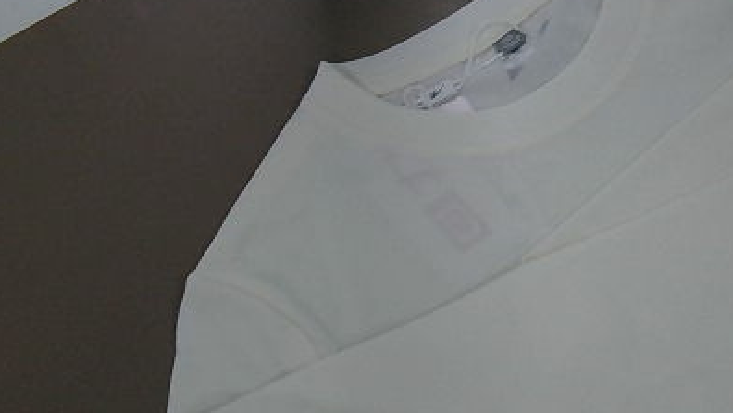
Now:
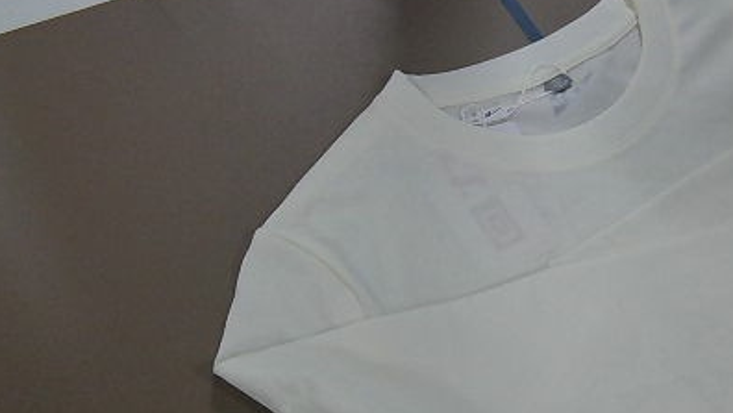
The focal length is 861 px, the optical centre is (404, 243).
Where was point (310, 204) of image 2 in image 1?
[245, 235]
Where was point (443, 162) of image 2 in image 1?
[389, 158]
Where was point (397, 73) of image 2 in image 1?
[323, 65]
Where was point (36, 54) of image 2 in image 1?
out of view
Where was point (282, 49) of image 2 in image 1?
[197, 58]
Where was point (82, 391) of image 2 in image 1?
out of view
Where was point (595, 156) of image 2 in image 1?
[563, 120]
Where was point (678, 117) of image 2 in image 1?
[657, 55]
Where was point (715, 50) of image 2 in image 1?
out of view
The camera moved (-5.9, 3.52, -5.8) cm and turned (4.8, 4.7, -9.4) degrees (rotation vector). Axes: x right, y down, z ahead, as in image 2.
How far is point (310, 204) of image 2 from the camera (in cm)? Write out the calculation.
In image 1: (245, 235)
Lens distortion: small
With the camera's turn undone = (245, 235) rotated by (-4.8, -4.7, 9.4) degrees = (168, 275)
Shift in x = 168 - 310 = -142 px
Pixels from centre = 168 - 404 = -236 px
Depth = (focal length * move right - pixels from centre * move ahead) / shift = (861 * (-5.9) - (-236) * (-5.8)) / (-142) = (-5079.9 - 1368.8) / (-142) = -6448.7 / (-142) = 45.4 cm
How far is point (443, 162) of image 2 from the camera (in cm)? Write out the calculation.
In image 1: (389, 158)
Lens distortion: small
With the camera's turn undone = (389, 158) rotated by (-4.8, -4.7, 9.4) degrees = (327, 223)
Shift in x = 327 - 443 = -116 px
Pixels from centre = 327 - 404 = -77 px
Depth = (focal length * move right - pixels from centre * move ahead) / shift = (861 * (-5.9) - (-77) * (-5.8)) / (-116) = (-5079.9 - 446.6) / (-116) = -5526.5 / (-116) = 47.6 cm
